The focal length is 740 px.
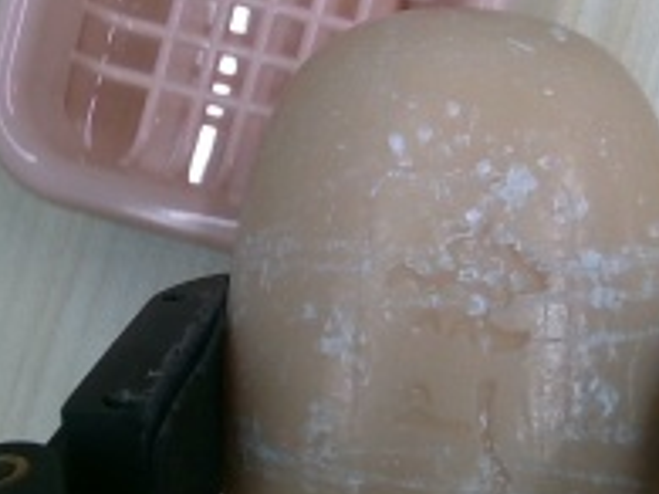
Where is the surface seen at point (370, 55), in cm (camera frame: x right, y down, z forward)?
(0.5, -2.1, 8.4)

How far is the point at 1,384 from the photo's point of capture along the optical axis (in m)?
0.163

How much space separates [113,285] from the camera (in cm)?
16.1

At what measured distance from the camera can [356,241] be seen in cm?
7.6

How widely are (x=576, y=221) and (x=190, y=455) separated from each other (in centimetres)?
4.7

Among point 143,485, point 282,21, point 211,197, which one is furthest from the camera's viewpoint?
point 282,21

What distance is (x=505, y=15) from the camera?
0.088m

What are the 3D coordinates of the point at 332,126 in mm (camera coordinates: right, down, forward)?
(1, -13, 81)

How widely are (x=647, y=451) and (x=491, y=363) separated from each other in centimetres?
2.1

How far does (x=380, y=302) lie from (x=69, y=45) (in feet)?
0.316

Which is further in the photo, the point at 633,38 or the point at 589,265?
the point at 633,38

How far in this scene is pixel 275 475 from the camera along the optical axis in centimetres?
7.7

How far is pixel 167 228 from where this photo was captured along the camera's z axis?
129mm

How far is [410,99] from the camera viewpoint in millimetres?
79

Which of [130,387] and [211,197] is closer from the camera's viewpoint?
[130,387]

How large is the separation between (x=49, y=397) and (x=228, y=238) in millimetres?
64

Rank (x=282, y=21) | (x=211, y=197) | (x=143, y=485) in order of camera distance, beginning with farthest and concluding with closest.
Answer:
1. (x=282, y=21)
2. (x=211, y=197)
3. (x=143, y=485)

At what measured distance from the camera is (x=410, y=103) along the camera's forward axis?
7.9 cm

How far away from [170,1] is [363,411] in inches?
4.26

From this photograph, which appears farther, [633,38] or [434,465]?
[633,38]

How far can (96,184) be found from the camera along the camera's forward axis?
0.131m

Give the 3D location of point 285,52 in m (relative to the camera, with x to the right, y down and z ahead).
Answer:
(-0.008, -0.039, 0.151)
